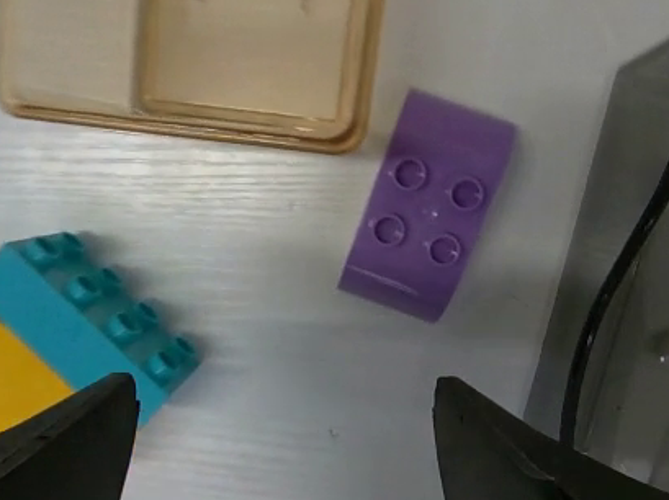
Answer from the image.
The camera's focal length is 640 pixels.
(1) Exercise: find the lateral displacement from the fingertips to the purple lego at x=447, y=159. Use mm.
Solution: Right: 43 mm.
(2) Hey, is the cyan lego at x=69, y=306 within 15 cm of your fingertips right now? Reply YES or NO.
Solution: YES.
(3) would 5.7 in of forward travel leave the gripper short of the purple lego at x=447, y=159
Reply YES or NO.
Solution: NO.
